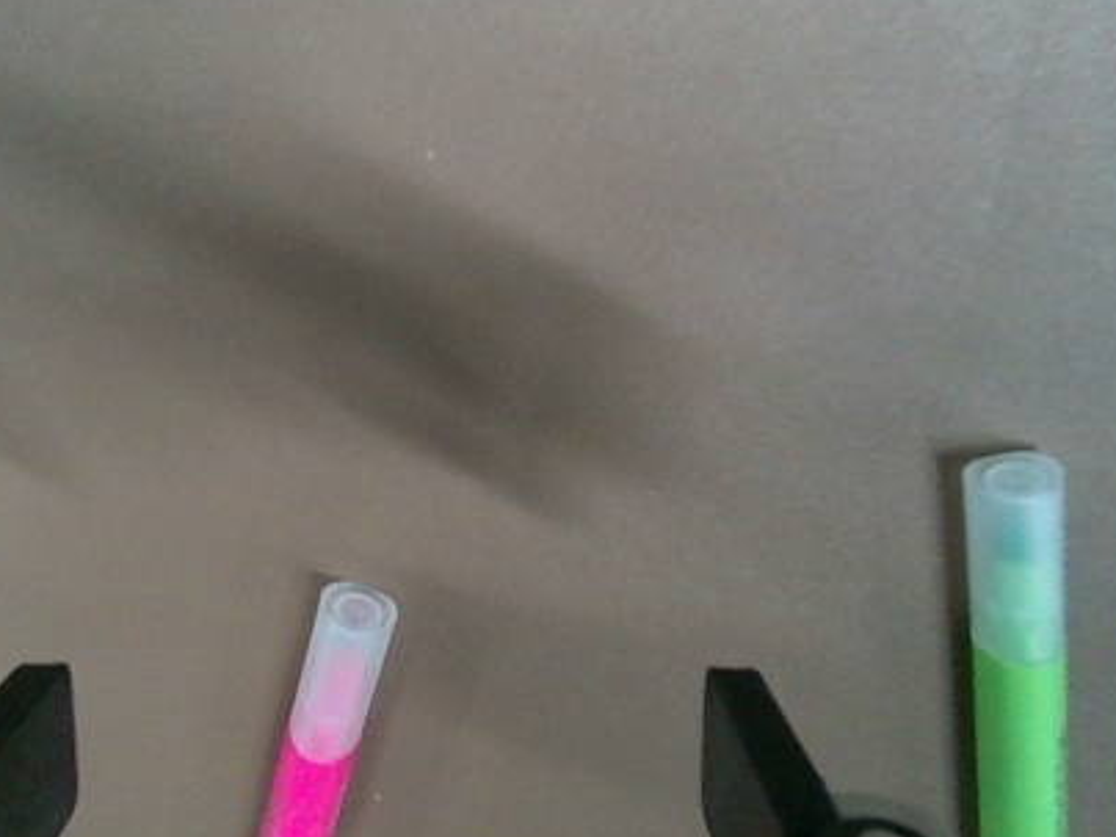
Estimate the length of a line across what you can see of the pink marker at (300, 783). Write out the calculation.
Actual size ≈ 1.6 cm
Endpoints: (275, 777), (347, 795)
Apparent size = √((347 − 275)² + (795 − 777)²) = 74 px
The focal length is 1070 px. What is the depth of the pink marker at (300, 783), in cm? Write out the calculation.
Depth = focal length × actual size ÷ apparent size = 1070 × 1.6 ÷ 74 = 23.1 cm
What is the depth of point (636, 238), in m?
0.174
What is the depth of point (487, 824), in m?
0.233
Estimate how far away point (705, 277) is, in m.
0.175
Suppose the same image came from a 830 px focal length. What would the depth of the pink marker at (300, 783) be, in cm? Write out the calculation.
Depth = focal length × actual size ÷ apparent size = 830 × 1.6 ÷ 74 = 17.9 cm
